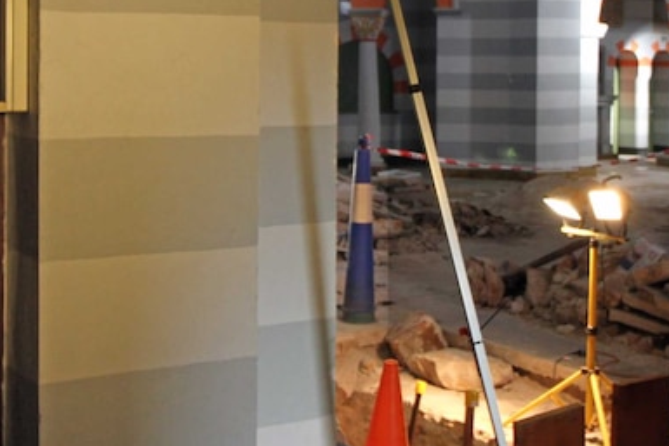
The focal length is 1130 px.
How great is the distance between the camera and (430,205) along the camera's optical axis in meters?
11.2

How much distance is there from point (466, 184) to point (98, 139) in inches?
482

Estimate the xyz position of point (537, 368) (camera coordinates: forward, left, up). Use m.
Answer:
(5.87, -1.05, -0.75)

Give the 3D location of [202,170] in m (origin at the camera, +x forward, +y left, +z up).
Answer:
(2.41, 0.28, 0.11)

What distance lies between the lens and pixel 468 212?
10.8 metres

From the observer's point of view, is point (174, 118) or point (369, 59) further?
point (369, 59)

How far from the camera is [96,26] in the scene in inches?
88.6

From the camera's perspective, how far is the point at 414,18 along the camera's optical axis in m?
17.2

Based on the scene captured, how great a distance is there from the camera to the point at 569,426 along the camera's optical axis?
3.65 metres

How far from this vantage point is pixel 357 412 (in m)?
5.59

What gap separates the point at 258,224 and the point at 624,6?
1819 cm

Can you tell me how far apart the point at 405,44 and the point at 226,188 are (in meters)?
0.49

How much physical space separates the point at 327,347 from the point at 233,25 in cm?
81

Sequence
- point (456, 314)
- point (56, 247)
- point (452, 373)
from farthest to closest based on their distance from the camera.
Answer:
point (456, 314)
point (452, 373)
point (56, 247)

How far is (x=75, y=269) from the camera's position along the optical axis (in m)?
2.28

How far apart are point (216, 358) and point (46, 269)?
0.43m

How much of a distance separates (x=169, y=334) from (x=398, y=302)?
4.97m

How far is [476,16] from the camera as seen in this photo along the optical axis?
14808mm

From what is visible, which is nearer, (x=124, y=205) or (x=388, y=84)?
(x=124, y=205)

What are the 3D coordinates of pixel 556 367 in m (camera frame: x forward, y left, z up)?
(5.77, -1.13, -0.73)

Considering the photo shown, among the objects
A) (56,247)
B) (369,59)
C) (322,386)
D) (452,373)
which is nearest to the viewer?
(56,247)

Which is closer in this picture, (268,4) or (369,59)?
(268,4)

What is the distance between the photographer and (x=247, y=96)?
2.45m
